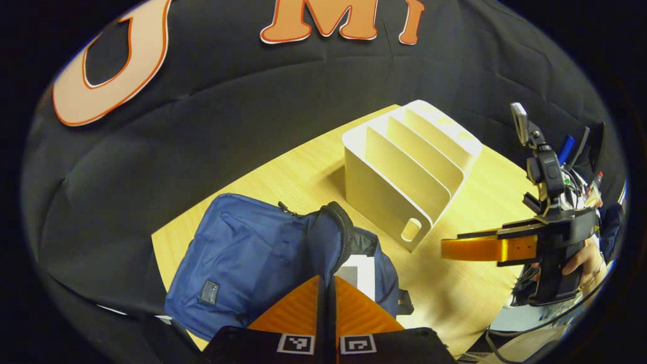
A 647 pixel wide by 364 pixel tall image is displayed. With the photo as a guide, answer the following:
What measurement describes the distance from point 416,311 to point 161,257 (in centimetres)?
62.9

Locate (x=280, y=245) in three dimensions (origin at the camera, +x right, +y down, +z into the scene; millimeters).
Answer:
(-76, 126, 331)

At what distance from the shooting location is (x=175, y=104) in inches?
11.07

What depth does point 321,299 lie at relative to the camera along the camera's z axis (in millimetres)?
102

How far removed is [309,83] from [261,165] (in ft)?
0.999

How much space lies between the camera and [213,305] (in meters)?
0.230

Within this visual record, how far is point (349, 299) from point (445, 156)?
1.340 feet

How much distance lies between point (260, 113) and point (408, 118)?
38.6 cm

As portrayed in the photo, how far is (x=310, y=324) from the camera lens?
0.074 m

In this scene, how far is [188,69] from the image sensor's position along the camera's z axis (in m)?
0.248

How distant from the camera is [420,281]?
1.085 feet

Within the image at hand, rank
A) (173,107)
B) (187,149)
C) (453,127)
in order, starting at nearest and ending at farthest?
(173,107) < (187,149) < (453,127)

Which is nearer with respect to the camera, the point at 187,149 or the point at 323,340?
the point at 323,340

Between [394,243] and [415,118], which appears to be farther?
[415,118]

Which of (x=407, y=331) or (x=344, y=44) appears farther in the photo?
(x=344, y=44)

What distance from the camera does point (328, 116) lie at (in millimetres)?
633

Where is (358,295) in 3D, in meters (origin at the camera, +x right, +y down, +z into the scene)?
(0.022, 0.079, 0.105)

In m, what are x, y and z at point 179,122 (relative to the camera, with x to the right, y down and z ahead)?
(-0.287, -0.143, 0.316)

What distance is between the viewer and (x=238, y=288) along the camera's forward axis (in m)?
0.266

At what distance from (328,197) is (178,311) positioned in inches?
17.56

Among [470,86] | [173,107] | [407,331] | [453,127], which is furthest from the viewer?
[470,86]

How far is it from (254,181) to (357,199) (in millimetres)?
293
